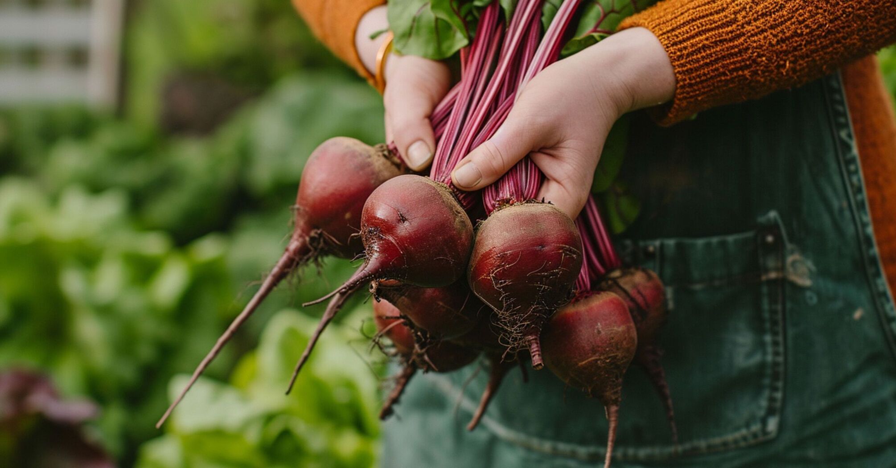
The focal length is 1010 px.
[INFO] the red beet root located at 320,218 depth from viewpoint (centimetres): 59.7
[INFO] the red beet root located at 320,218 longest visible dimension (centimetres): 21.0
